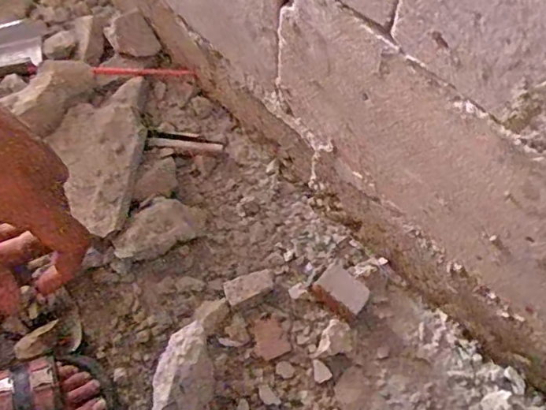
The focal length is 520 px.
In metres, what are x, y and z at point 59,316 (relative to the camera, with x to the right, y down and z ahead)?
(-0.279, 0.146, 0.679)

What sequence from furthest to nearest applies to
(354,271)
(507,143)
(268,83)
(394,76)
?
(354,271) → (268,83) → (394,76) → (507,143)

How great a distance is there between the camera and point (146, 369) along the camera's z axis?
26.21 inches

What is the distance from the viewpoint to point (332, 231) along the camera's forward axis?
0.731 m

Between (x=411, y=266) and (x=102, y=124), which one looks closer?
(x=411, y=266)

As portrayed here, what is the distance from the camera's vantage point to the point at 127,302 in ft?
2.275

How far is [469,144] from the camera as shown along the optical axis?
16.52 inches

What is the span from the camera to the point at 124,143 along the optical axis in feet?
2.306

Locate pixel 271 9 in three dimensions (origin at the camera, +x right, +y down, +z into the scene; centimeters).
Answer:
(-0.2, -19.5, 51.7)

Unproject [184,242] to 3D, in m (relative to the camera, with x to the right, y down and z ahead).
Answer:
(-0.123, 0.052, 0.723)

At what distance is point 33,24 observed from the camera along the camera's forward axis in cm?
85.4

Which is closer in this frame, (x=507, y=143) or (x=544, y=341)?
(x=507, y=143)

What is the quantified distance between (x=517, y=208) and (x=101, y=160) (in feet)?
1.707

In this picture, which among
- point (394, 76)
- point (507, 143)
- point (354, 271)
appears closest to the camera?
point (507, 143)

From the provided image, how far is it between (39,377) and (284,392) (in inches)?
11.54

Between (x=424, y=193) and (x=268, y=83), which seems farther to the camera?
(x=268, y=83)

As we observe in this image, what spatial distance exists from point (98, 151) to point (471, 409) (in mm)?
581

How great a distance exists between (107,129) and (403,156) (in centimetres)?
42.1

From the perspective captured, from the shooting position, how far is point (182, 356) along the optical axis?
601 millimetres

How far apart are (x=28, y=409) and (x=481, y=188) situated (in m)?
0.540

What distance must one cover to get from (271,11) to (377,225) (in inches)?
11.20

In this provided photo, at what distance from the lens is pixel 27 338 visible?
0.660 m

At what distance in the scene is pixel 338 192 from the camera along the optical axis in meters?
0.669
